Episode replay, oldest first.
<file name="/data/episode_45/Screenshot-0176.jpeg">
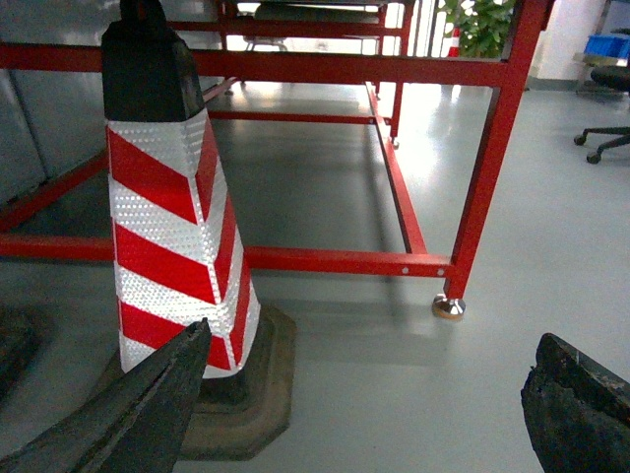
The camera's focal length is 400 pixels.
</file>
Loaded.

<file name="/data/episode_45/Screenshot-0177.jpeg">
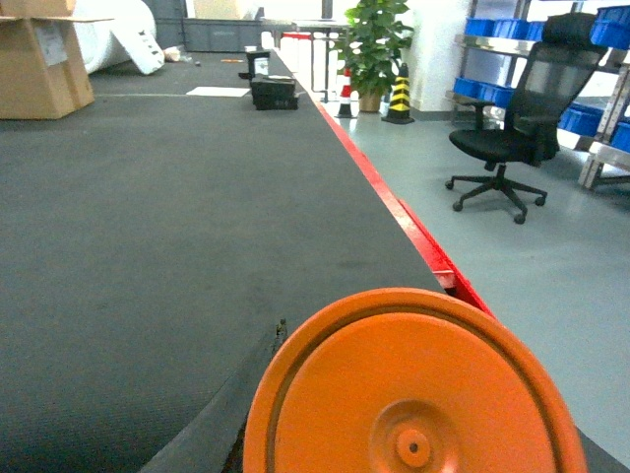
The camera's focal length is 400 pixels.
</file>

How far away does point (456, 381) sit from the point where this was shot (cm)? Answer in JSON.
{"answer_cm": 7.2}

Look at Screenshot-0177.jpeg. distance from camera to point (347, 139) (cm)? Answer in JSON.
{"answer_cm": 102.1}

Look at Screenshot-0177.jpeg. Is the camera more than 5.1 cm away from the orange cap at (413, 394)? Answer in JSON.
{"answer": true}

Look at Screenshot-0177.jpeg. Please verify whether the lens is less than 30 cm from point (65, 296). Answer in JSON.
{"answer": false}

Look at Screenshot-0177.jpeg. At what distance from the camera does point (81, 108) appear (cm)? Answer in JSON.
{"answer_cm": 124.7}

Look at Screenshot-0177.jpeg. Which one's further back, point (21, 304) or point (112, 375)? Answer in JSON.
{"answer": "point (21, 304)"}

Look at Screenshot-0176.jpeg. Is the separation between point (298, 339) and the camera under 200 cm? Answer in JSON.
{"answer": true}

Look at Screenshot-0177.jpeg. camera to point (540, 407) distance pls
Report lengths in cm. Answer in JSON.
{"answer_cm": 6.8}

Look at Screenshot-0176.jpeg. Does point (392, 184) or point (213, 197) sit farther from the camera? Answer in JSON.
{"answer": "point (392, 184)"}

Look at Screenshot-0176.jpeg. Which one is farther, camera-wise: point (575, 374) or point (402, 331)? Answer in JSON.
{"answer": "point (402, 331)"}

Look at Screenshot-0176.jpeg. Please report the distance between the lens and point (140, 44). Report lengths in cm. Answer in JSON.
{"answer_cm": 45.9}

